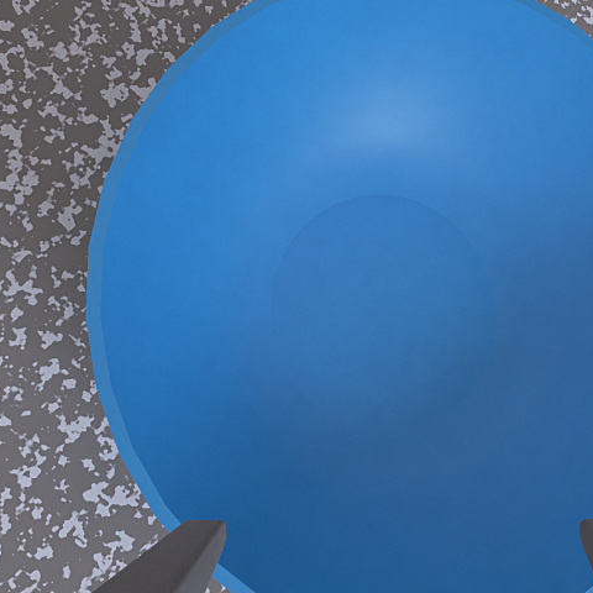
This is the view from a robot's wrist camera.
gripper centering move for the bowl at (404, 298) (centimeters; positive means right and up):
(0.1, 2.3)
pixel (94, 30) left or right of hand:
left
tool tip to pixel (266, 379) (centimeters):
10.3
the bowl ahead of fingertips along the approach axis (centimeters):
11.8
